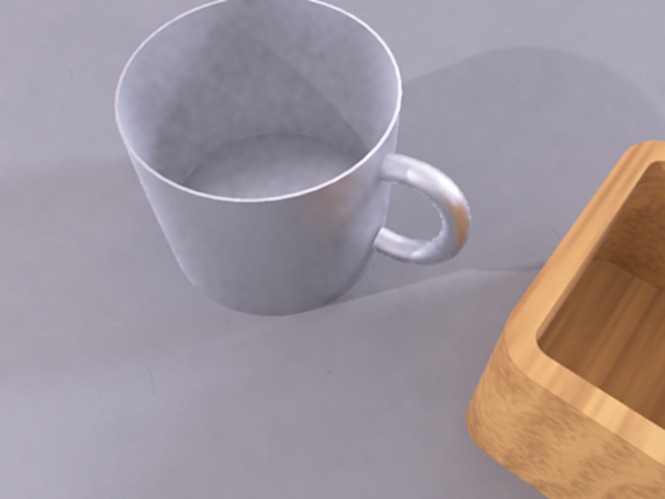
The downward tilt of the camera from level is 58°.
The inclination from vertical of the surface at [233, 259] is 1°.
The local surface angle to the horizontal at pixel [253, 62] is 89°.
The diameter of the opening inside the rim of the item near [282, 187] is 9.5 centimeters.
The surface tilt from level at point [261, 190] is 0°.
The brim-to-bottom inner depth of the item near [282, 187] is 7.5 centimeters.
